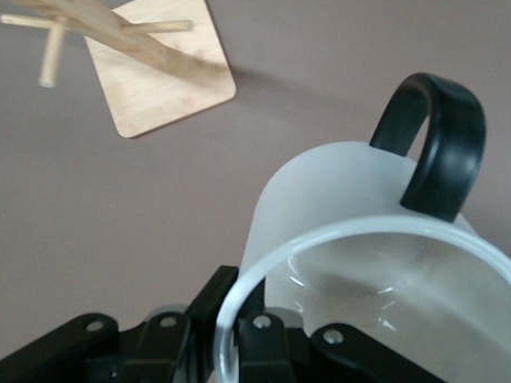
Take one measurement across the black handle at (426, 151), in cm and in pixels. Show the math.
Real size ≈ 3.7 cm
Opposite edges: (401, 204), (459, 84)
Apparent size = √((459 − 401)² + (204 − 84)²) = 133 px
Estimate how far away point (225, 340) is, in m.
0.126
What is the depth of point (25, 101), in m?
0.567
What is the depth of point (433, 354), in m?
0.159
